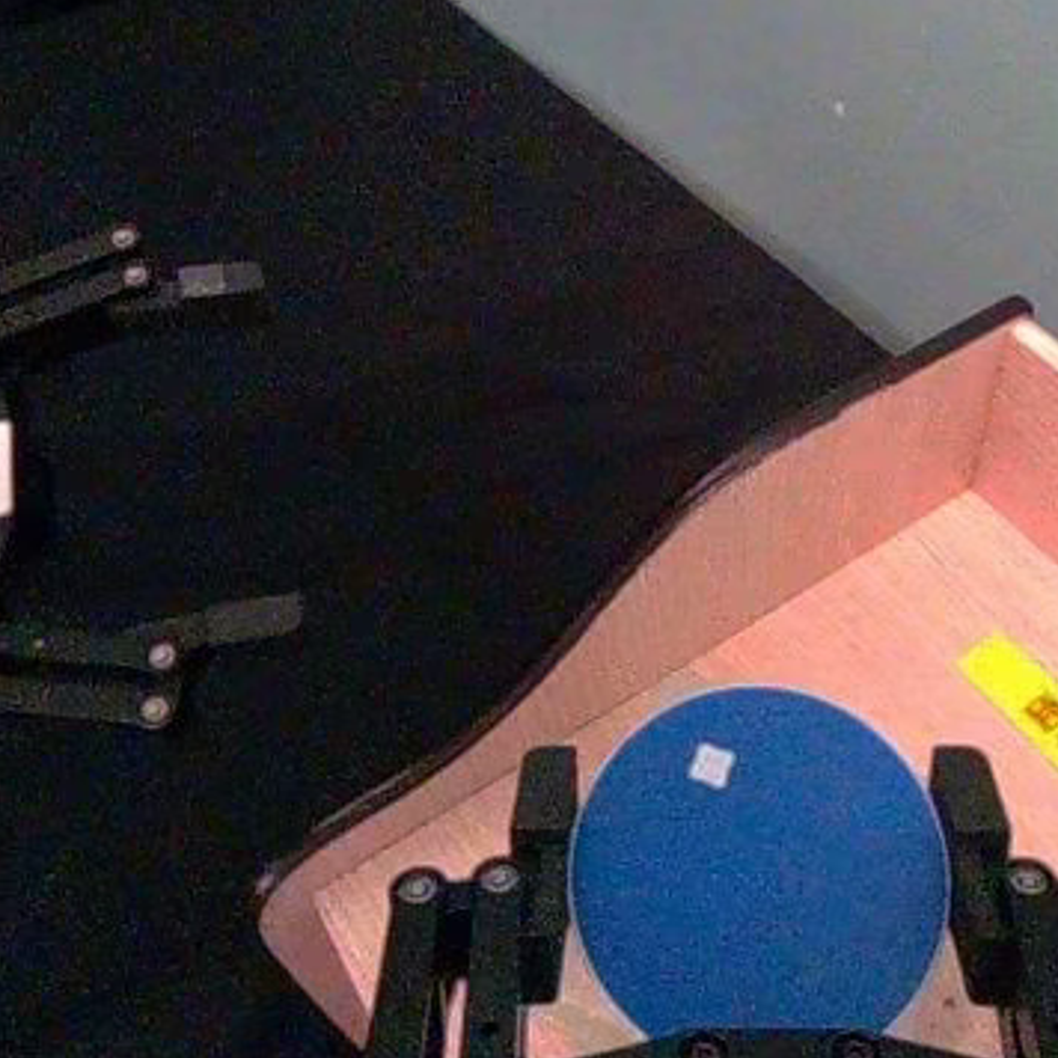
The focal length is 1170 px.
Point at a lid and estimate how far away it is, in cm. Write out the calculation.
Position in the image: (759, 851)
Endpoints: (574, 867), (942, 851)
Span in the image = √((942 - 574)² + (867 - 851)²) = 368 px
Actual span ≈ 4.8 cm
Distance = focal length · actual span / span in the image = 1170 · 4.8 / 368 = 15.3 cm
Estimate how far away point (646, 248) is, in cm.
48.7
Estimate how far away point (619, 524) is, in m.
0.39
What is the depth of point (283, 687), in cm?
34.4
